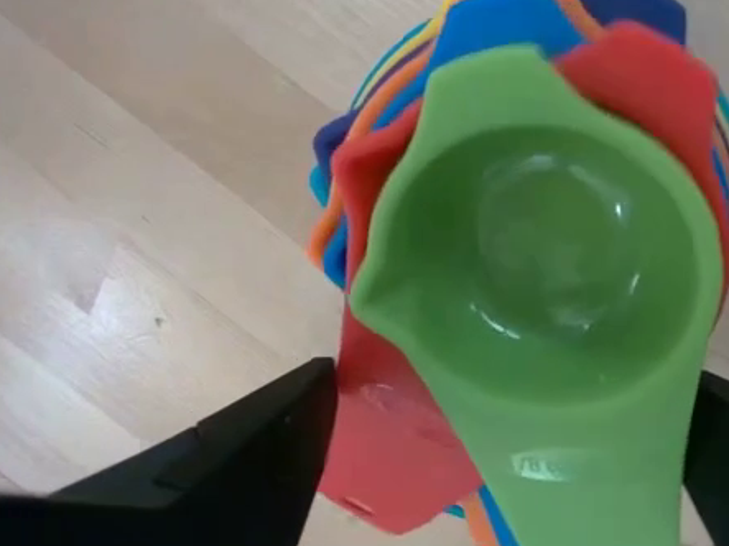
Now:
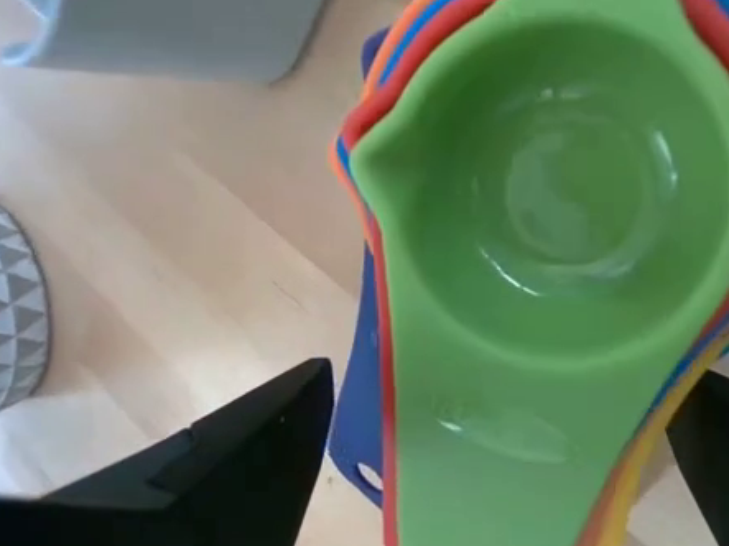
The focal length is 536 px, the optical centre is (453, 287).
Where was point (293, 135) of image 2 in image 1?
out of view
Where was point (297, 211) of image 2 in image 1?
[93, 48]
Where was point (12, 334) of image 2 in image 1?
out of view
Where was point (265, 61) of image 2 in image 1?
out of view
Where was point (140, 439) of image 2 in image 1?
out of view
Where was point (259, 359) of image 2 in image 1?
[74, 210]
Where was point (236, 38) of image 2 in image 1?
out of view
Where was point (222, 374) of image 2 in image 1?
[36, 228]
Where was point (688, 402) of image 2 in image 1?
on the gripper
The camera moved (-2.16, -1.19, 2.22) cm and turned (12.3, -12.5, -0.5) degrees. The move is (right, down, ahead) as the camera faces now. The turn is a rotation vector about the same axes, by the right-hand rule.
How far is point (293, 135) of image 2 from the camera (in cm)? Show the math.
In image 1: out of view, so can't triangulate
Estimated depth ≈ 18.4 cm
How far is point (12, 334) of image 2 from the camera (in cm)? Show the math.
In image 1: out of view, so can't triangulate
Estimated depth ≈ 27.3 cm
